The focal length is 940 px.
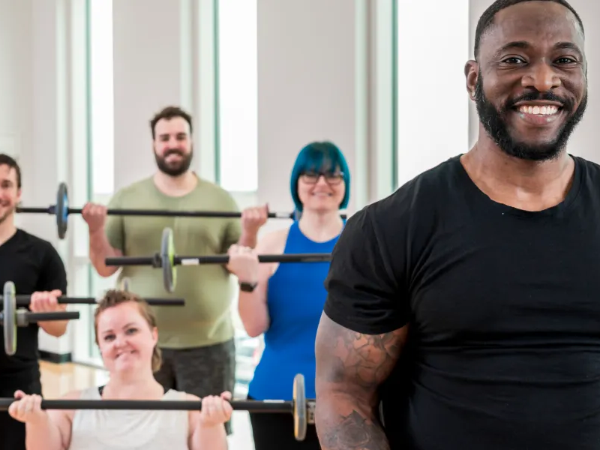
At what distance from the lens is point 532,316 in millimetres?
1250

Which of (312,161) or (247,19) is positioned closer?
(312,161)

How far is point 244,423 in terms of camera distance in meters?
4.90

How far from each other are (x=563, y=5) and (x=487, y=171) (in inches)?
9.9

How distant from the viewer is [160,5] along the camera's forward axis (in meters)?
5.77

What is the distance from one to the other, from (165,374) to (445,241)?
228cm

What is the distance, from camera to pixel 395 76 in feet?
15.0

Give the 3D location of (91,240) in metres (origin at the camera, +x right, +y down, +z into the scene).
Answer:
(-0.78, 0.06, 3.51)

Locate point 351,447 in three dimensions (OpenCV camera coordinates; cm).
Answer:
(7, 31, 132)

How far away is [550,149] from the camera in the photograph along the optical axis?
1.28 metres

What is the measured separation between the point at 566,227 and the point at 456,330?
8.3 inches

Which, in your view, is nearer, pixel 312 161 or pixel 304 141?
pixel 312 161

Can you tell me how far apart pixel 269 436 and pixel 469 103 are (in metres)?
1.91

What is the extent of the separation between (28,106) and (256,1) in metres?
2.76

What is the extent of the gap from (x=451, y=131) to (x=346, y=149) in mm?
511

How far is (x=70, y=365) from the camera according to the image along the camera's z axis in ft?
22.6

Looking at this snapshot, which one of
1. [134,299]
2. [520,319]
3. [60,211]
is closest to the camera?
[520,319]

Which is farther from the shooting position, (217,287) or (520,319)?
(217,287)

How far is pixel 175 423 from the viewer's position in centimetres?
254

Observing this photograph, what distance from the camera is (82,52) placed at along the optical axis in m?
6.88

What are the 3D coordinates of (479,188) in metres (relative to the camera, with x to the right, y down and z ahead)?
(0.25, -0.05, 1.32)

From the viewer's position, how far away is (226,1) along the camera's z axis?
5543 mm

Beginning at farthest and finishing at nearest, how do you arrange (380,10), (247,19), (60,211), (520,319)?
(247,19) > (380,10) > (60,211) > (520,319)
